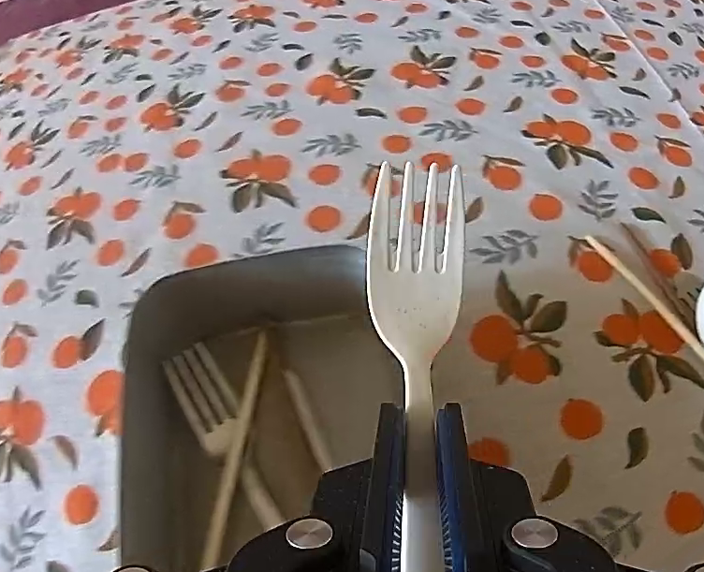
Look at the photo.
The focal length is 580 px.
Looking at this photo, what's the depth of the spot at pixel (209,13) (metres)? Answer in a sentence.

The scene depth at the spot at pixel (209,13) is 0.546 m.

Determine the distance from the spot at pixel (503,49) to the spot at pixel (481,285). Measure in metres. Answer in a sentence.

The segment joining the spot at pixel (503,49) and the spot at pixel (481,285) has a length of 0.249 m.

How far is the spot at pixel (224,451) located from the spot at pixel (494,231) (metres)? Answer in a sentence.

A straight line from the spot at pixel (224,451) to the spot at pixel (494,231) would be 0.191 m long.

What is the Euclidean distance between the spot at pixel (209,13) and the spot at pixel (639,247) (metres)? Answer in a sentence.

Taking depth into account, the spot at pixel (209,13) and the spot at pixel (639,247) are 0.481 m apart.

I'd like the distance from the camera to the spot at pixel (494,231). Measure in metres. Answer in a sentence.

The spot at pixel (494,231) lies at roughly 0.323 m from the camera.

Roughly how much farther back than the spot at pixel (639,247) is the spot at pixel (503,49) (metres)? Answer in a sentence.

From the camera, the spot at pixel (503,49) is more distant than the spot at pixel (639,247) by 0.140 m.

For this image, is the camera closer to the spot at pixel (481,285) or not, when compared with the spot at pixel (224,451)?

nope

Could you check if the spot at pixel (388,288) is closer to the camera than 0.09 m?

nope

